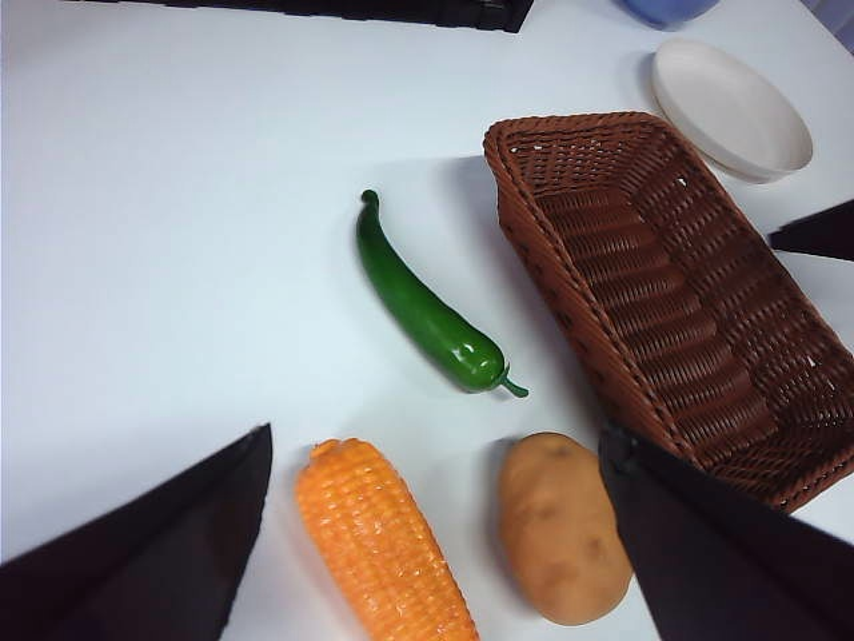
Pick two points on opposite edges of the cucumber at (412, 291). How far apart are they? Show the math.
Real span ~ 14.2 cm
Opposite edges: (356, 221), (491, 390)
Span in pixels = sqrt((491 - 356)**2 + (390 - 221)**2) = 216 px
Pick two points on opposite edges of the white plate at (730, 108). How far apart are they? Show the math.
Real span ~ 20.0 cm
Opposite edges: (661, 46), (793, 172)
Span in pixels = sqrt((793 - 661)**2 + (172 - 46)**2) = 182 px
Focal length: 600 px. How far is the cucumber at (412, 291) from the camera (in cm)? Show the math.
Distance from the camera = focal length * real span / span in pixels = 600 * 14.2 / 216 = 39.4 cm
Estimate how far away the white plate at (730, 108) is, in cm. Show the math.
Distance from the camera = focal length * real span / span in pixels = 600 * 20.0 / 182 = 65.9 cm
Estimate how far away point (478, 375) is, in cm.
35.0
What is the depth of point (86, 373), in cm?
30.6
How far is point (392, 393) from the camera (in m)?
0.36
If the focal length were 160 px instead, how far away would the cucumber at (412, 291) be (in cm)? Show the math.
Distance from the camera = focal length * real span / span in pixels = 160 * 14.2 / 216 = 10.5 cm
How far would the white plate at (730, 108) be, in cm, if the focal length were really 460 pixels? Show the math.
Distance from the camera = focal length * real span / span in pixels = 460 * 20.0 / 182 = 50.5 cm
